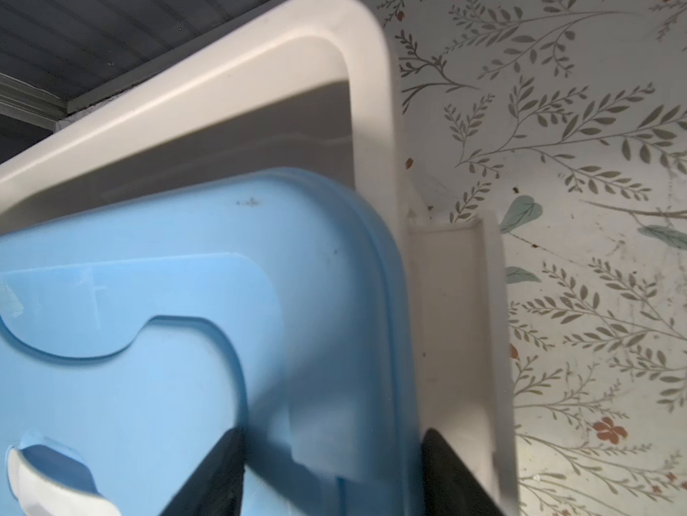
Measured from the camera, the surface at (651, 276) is 7.7 inches away.
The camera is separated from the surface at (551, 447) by 8.4 inches.
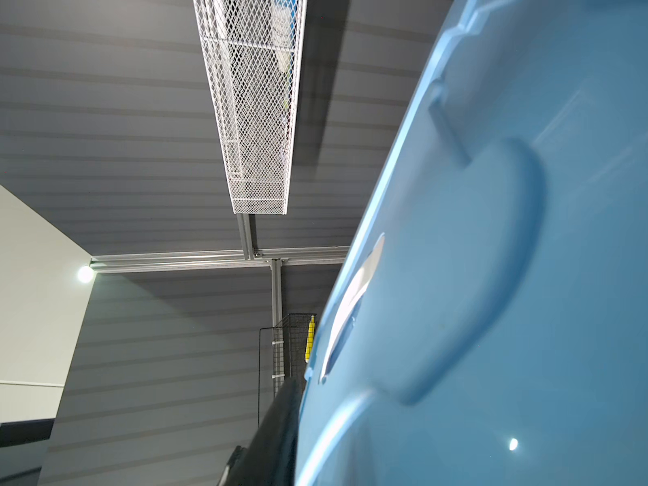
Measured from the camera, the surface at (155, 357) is 32.2 inches away.
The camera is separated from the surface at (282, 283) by 38.4 inches.
